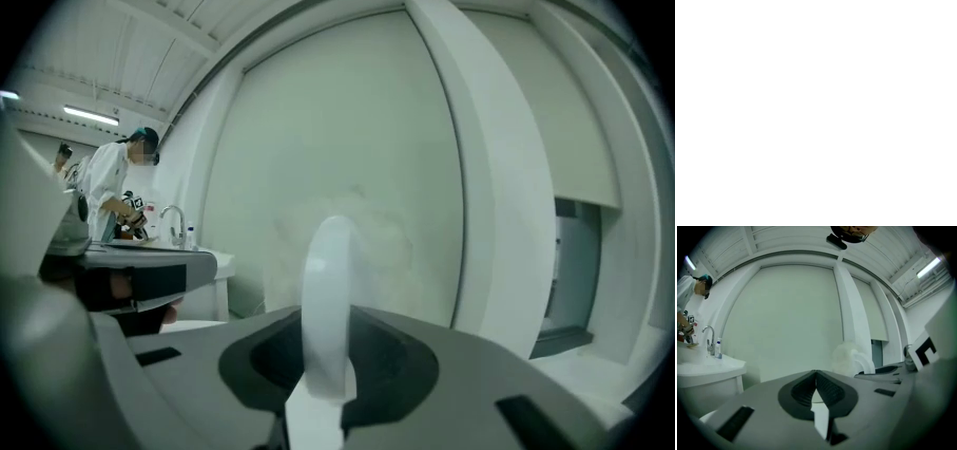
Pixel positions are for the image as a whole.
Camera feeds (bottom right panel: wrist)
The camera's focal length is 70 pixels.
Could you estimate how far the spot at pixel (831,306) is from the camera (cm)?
67 cm

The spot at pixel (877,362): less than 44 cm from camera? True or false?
false

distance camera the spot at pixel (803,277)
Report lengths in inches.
29 in

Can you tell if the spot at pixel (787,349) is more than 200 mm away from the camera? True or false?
true

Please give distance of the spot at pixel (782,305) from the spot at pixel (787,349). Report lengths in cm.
43 cm

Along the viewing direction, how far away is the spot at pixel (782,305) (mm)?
559 mm

